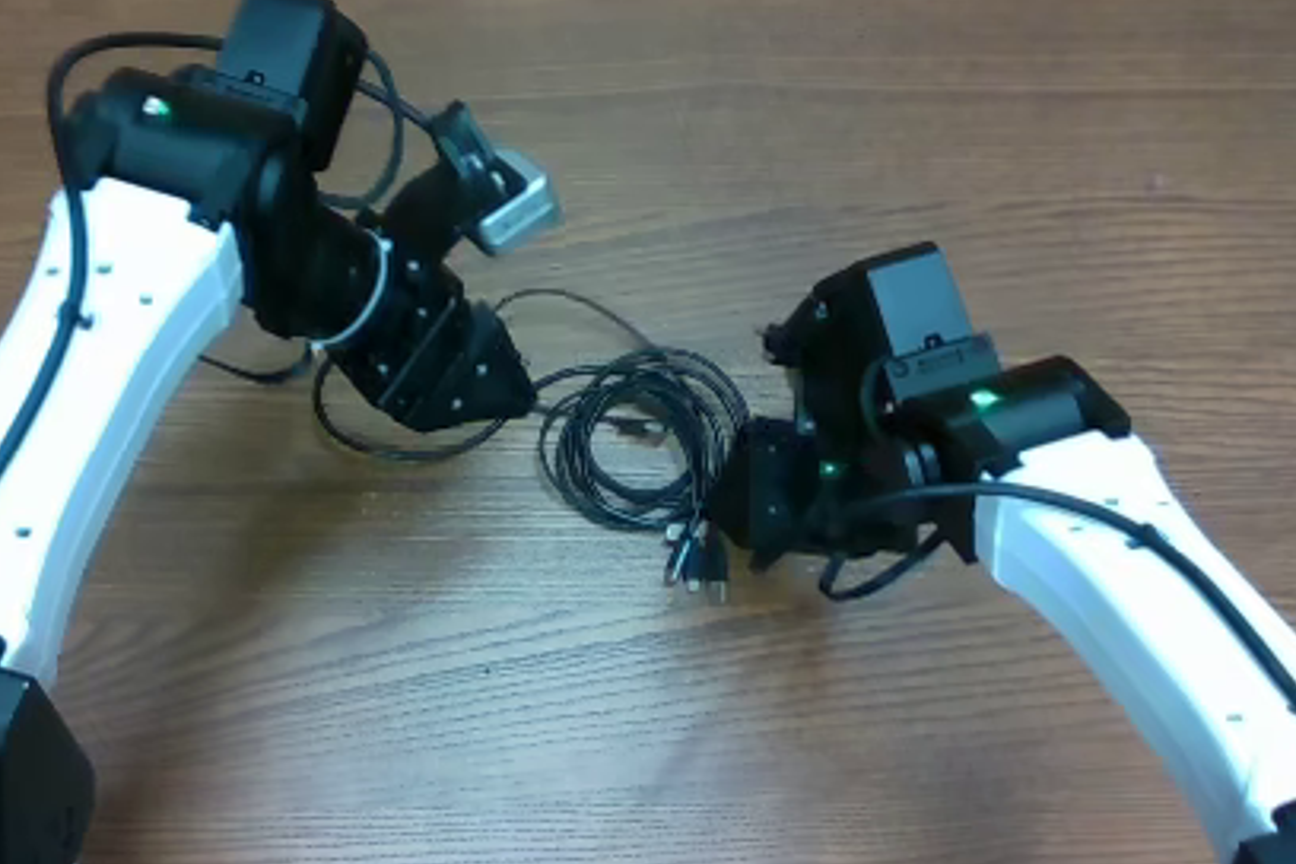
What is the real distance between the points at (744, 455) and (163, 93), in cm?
35.8
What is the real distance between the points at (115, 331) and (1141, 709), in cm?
37.7
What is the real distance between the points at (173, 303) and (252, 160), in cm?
6.3
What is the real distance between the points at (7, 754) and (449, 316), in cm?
29.4
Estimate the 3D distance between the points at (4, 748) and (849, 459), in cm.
43.4
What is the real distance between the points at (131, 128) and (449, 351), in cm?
19.1
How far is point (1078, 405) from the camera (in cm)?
57.8
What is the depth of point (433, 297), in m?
0.649
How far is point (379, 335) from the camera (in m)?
0.659
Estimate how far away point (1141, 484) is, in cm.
54.2
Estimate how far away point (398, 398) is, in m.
0.652
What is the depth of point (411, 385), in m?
0.652
